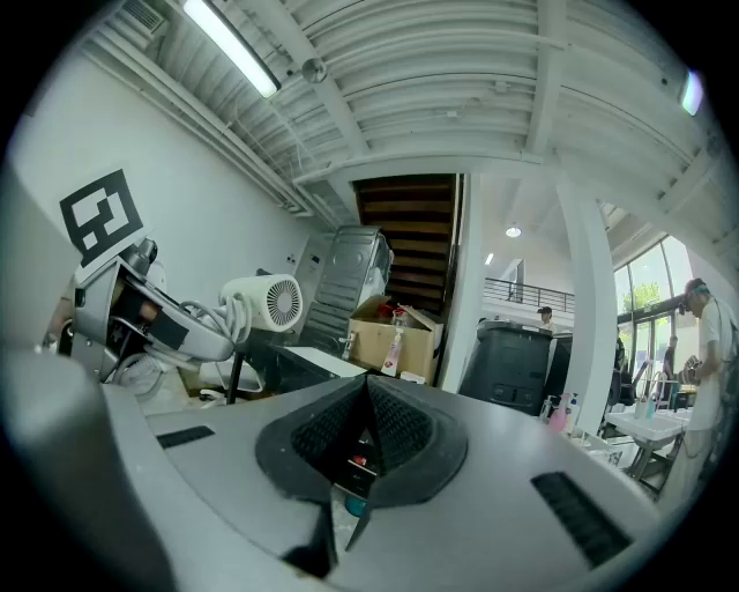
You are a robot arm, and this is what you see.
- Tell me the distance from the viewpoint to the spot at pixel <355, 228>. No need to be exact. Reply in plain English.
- Roughly 1.7 meters.
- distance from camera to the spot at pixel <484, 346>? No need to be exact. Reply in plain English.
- I'd say 1.1 meters.
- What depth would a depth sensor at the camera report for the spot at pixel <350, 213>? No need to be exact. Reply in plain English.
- The camera is 2.6 meters from the spot at pixel <350, 213>.
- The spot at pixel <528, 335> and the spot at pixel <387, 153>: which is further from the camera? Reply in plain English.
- The spot at pixel <387, 153> lies farther out.
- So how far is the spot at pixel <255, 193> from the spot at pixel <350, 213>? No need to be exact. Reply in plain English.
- Looks like 1.5 meters.
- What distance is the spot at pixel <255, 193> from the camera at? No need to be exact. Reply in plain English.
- Looks like 2.1 meters.
